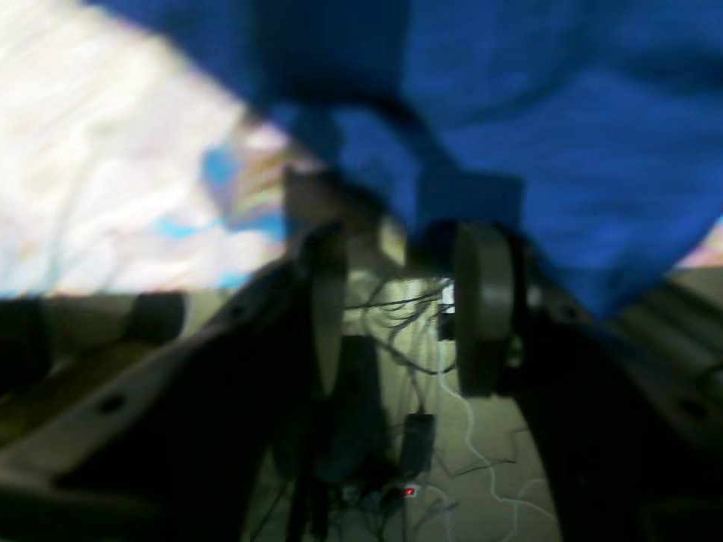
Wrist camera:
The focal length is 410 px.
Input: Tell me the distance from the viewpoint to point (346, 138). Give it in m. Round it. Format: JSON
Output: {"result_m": 0.16}
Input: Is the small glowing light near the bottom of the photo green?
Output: No, it's red.
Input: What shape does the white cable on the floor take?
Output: It is long and thin, with loose curves.
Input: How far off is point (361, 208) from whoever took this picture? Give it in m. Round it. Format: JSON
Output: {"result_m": 0.17}
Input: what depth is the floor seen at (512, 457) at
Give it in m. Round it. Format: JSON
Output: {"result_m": 1.21}
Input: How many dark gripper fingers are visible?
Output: Two
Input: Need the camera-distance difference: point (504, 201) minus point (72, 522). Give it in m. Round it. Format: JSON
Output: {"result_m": 0.12}
